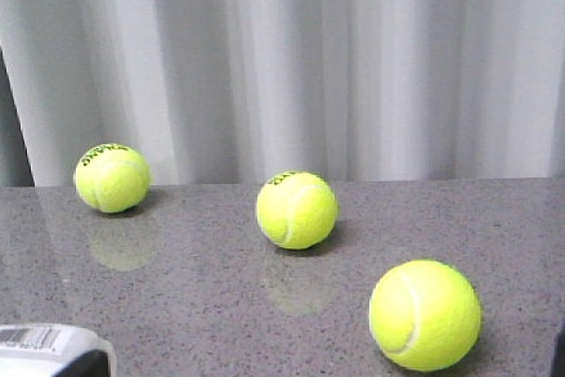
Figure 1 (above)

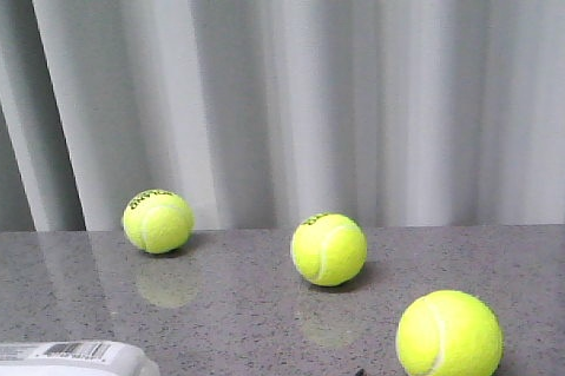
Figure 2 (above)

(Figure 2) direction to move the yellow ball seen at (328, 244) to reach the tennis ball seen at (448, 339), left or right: right
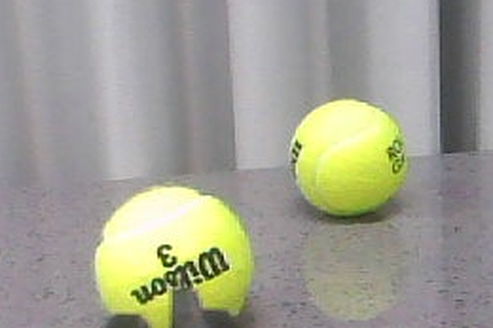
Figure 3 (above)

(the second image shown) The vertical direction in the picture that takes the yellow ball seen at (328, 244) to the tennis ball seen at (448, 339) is down.
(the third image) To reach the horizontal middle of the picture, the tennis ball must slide left.
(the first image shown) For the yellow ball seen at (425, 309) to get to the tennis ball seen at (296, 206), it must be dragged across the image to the left.
